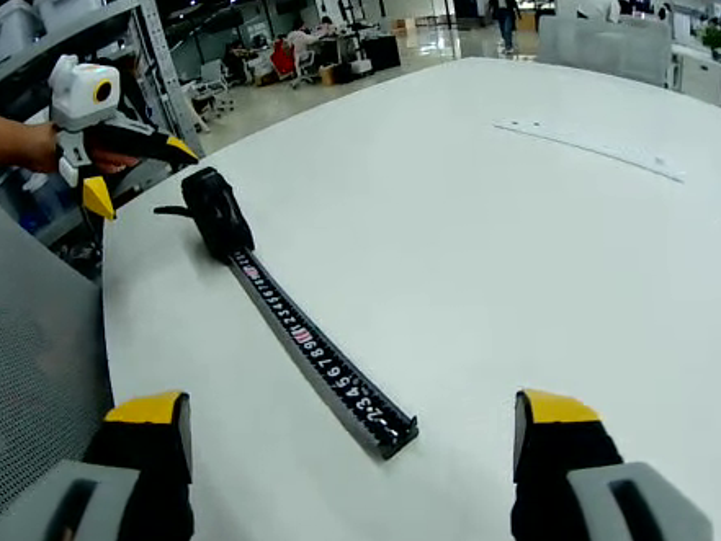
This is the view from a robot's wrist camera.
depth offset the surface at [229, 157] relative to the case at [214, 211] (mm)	288
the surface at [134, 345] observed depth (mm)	266
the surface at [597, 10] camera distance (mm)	3163
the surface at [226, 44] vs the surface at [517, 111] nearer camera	surface at [517, 111]
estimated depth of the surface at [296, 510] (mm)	152
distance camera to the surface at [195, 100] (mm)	4232
